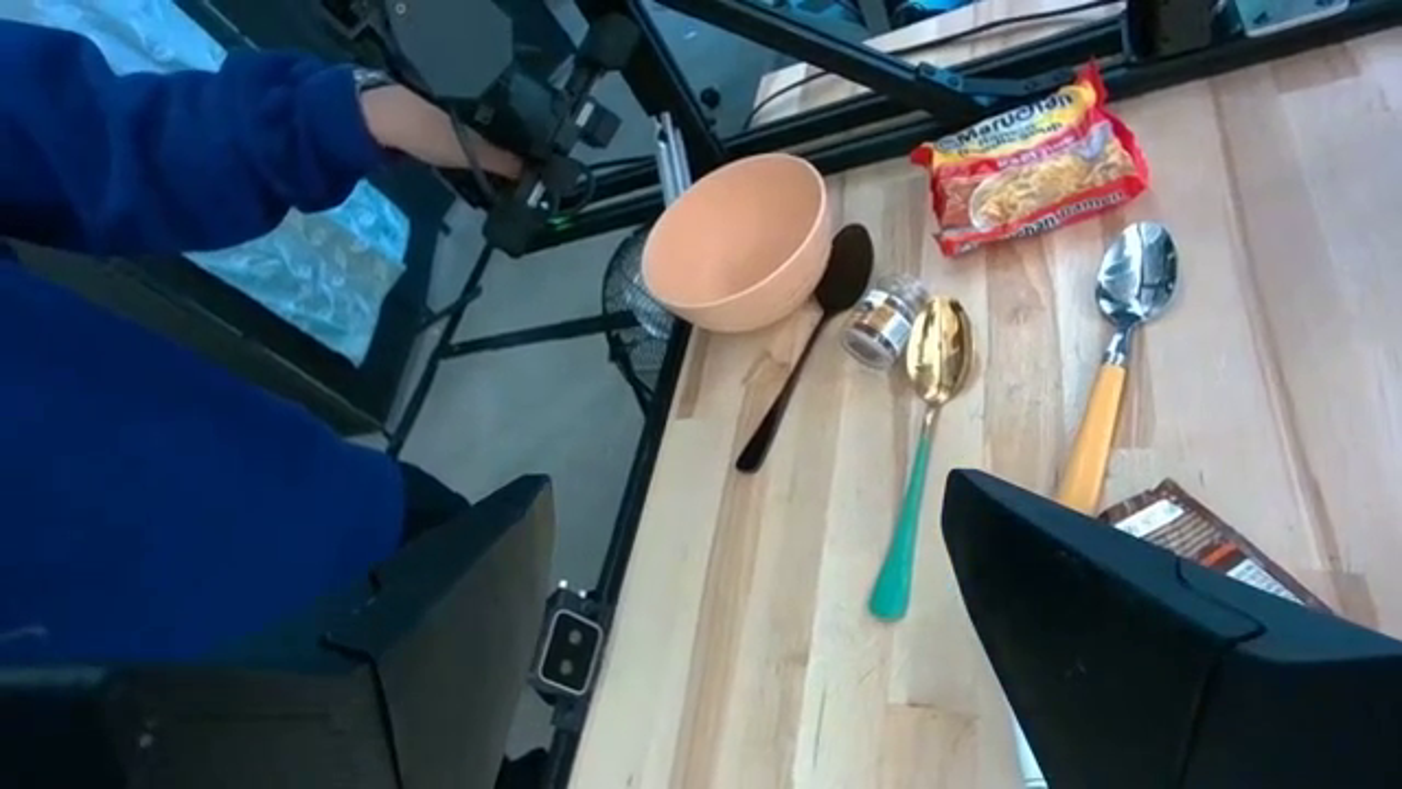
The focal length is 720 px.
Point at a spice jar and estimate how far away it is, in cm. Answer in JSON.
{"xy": [888, 307], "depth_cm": 45.3}
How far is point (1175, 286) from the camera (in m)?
0.41
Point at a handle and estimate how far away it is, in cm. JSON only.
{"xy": [1083, 478], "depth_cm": 36.6}
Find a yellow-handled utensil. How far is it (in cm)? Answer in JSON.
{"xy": [1135, 281], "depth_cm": 40.0}
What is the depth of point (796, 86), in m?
0.71
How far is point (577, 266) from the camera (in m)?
2.38
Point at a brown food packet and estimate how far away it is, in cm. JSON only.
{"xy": [1162, 516], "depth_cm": 31.5}
